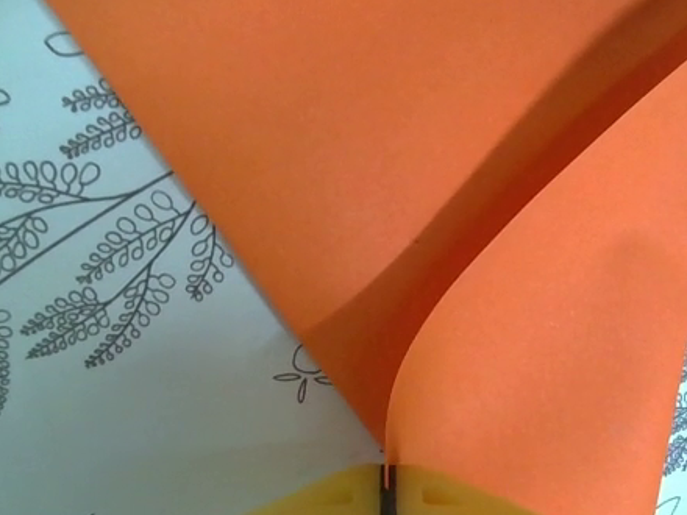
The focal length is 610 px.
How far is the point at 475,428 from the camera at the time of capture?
9.2cm

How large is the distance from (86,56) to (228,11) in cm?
2.3

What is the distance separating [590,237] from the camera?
0.092 m

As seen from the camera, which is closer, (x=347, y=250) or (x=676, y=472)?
(x=347, y=250)

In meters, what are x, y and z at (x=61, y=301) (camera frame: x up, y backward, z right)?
(-0.007, -0.091, -0.041)

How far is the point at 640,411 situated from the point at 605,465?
1.1 centimetres

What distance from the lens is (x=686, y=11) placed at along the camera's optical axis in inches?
3.73

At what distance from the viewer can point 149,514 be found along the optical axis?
97 mm

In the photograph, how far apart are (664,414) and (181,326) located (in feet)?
0.267

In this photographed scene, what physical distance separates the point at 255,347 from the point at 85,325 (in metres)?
0.025

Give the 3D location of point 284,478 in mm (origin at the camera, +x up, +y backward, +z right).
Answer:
(-37, -101, -10)

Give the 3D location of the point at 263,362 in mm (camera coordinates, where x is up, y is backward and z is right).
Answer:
(-17, -98, -13)

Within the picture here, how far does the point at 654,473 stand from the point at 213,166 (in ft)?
0.292

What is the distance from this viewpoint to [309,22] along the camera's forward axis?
0.083 m

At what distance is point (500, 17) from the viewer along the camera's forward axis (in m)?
0.089

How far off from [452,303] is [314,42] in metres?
0.041

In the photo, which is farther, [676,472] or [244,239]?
[676,472]

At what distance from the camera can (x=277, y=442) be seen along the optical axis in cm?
10.0

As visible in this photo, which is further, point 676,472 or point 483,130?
point 676,472

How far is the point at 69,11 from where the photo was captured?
83mm

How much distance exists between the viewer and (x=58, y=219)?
0.090 metres
